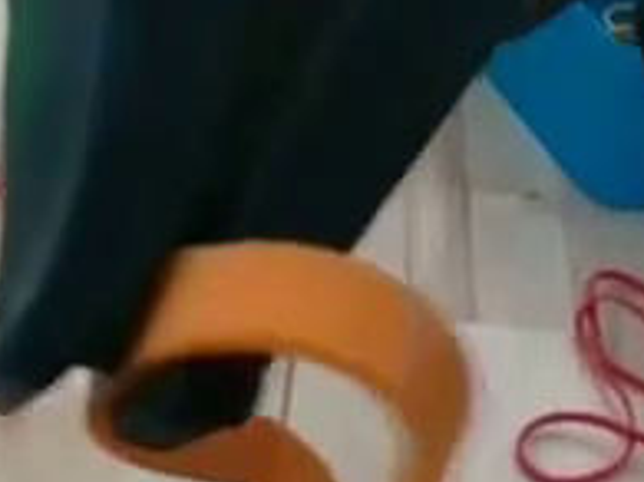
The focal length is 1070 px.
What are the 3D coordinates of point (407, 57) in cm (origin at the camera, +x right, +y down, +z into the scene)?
(0.5, -1.1, 6.7)

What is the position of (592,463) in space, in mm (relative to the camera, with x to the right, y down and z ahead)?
(75, 63, 307)

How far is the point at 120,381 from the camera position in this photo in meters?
0.058

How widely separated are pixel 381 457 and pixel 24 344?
10.07 inches

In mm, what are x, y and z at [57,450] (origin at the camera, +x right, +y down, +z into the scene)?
(-77, 61, 301)

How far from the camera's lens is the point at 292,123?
0.062 meters

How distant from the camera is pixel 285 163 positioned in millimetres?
62

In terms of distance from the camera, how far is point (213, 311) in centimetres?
5.7

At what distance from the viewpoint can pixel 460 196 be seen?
16.04 inches

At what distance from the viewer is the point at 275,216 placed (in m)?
0.062

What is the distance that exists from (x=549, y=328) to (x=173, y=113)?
1.006ft

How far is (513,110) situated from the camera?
45.3 cm

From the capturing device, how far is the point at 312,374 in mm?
332

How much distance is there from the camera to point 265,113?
63mm
